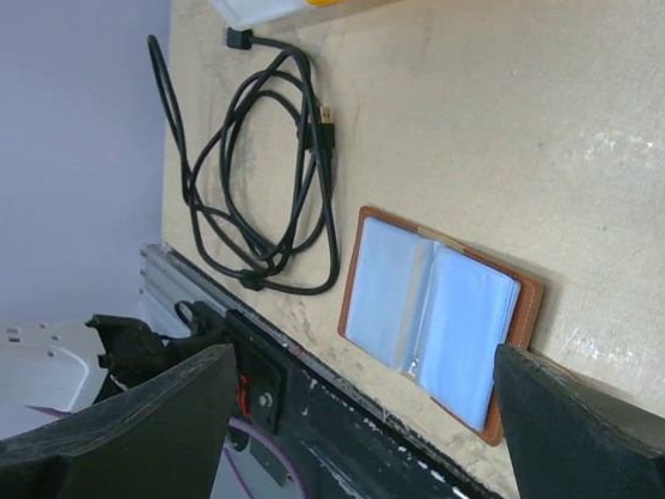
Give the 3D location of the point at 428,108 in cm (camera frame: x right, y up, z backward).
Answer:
(6.2, 8.9, -33.0)

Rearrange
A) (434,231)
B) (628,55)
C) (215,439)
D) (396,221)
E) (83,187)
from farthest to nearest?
1. (83,187)
2. (396,221)
3. (434,231)
4. (628,55)
5. (215,439)

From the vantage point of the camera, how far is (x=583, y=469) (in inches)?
3.30

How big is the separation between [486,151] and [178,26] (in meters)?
0.487

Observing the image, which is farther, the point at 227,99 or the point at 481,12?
the point at 227,99

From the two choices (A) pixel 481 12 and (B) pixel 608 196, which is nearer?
(B) pixel 608 196

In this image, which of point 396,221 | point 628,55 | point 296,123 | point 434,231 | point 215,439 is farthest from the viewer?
point 296,123

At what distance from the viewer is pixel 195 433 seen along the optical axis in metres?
0.113

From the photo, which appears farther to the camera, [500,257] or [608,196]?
[500,257]

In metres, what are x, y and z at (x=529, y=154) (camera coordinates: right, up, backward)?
(0.106, 0.051, -0.274)

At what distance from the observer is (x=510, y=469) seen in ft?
0.959

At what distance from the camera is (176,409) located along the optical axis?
10.2 cm

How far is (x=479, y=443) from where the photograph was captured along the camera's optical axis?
1.018 feet

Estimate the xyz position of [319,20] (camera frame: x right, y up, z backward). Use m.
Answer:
(-0.009, 0.180, -0.418)

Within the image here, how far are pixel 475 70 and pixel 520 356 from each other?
22.0 cm

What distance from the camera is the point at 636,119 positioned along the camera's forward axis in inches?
9.04

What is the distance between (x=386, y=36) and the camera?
35.8 centimetres

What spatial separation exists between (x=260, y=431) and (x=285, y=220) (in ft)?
0.695

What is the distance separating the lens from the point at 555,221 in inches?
10.38

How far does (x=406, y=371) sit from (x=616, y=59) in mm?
221

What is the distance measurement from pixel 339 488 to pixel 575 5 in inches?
14.90

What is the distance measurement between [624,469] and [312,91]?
39.7 cm

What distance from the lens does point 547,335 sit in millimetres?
270
